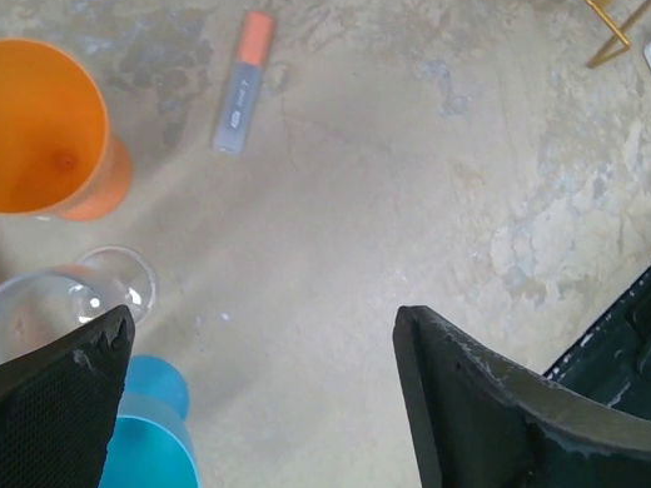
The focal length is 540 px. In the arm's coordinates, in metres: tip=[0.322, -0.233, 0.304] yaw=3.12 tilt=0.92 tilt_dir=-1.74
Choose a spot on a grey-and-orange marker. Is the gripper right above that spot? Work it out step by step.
Grey-and-orange marker: pixel (257, 36)
Spot straight below the gripper: (218, 285)
Offset right in the picture ≈ 0.025 m
Offset up in the picture ≈ 0.197 m
Picture right, in the arm's axes = (cos(yaw), sin(yaw)) = (cos(3.12), sin(3.12)) = (-1.000, 0.022)
Picture up, in the arm's axes = (-sin(yaw), cos(yaw)) = (-0.022, -1.000)
Move = offset right × picture right + offset up × picture up = 0.025 × (-1.000, 0.022) + 0.197 × (-0.022, -1.000) = (-0.029, -0.196) m
New position = tip + move = (0.322, -0.233) + (-0.029, -0.196) = (0.293, -0.429) m
Length of the move = √((-0.029)² + (-0.196)²) = 0.198 m
Lined up (within 0.02 m)? 0.198 ≥ 0.02, so no
